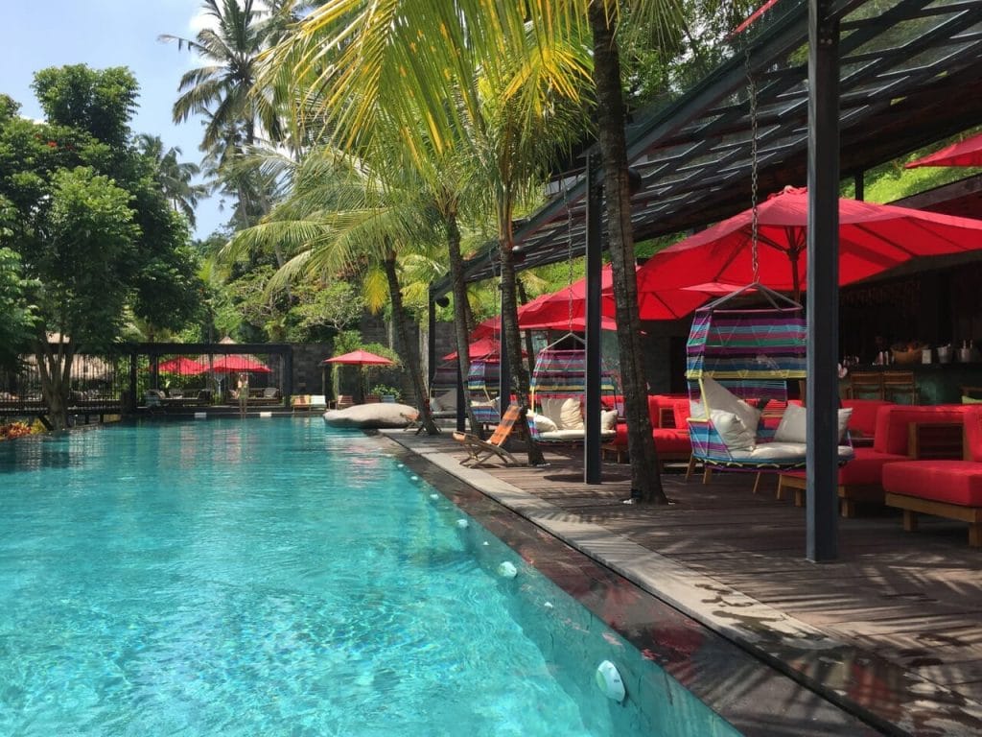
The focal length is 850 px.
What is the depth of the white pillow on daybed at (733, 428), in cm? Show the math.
Edge pixels: (710, 413), (754, 447)
Physical size: about 37.8 cm
Size in the image = sqrt((754 - 710)^2 + (447 - 413)^2) = 56 px
Depth = focal length * physical size / size in the image = 850 * 37.8 / 56 = 573.7 cm
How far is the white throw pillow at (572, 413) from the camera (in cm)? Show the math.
Edge pixels: (572, 397), (572, 429)
Physical size: about 40.0 cm
Size in the image = 429 - 397 = 32 px
Depth = focal length * physical size / size in the image = 850 * 40.0 / 32 = 1062.5 cm
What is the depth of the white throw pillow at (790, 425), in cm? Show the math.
Edge pixels: (790, 402), (790, 443)
Physical size: about 31.5 cm
Size in the image = 443 - 402 = 41 px
Depth = focal length * physical size / size in the image = 850 * 31.5 / 41 = 653.0 cm
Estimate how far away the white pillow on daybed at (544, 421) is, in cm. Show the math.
Edge pixels: (526, 415), (558, 430)
Physical size: about 38.7 cm
Size in the image = sqrt((558 - 526)^2 + (430 - 415)^2) = 35 px
Depth = focal length * physical size / size in the image = 850 * 38.7 / 35 = 939.9 cm
